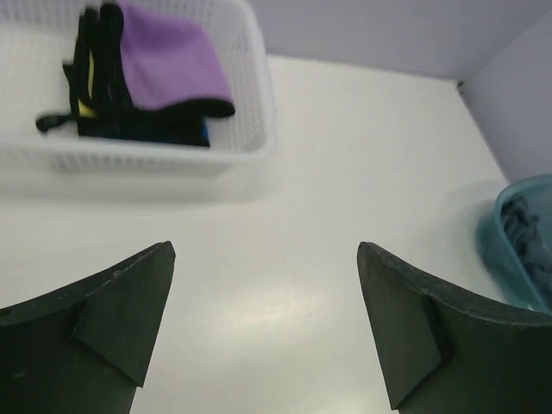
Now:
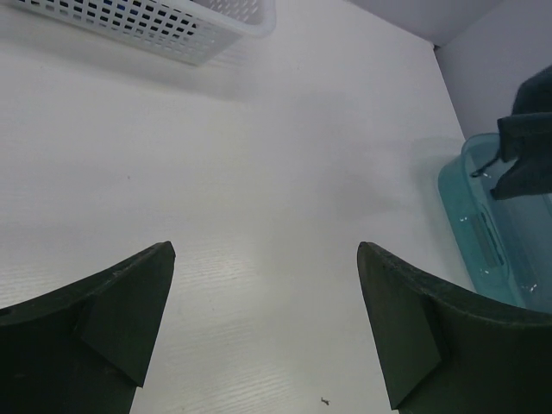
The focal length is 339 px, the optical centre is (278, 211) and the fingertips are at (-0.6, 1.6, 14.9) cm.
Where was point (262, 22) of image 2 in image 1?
[265, 142]
